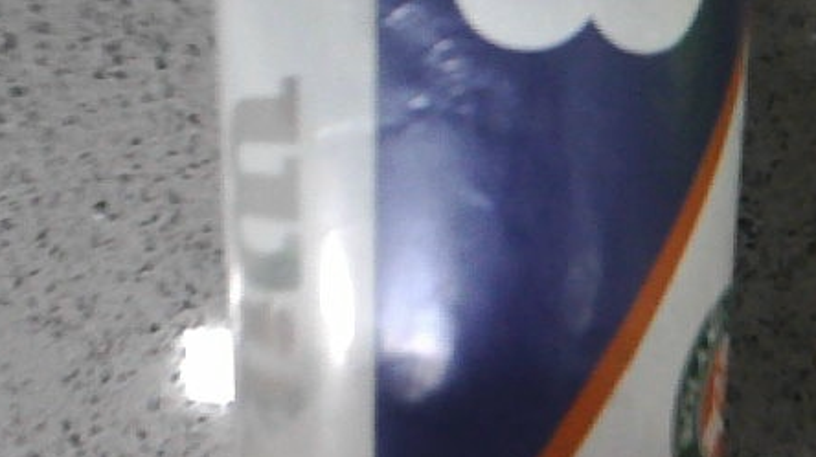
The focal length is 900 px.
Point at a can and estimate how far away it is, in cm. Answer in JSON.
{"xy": [482, 107], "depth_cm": 8.0}
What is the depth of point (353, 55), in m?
0.080
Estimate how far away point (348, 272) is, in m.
0.084
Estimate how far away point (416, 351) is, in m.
0.084
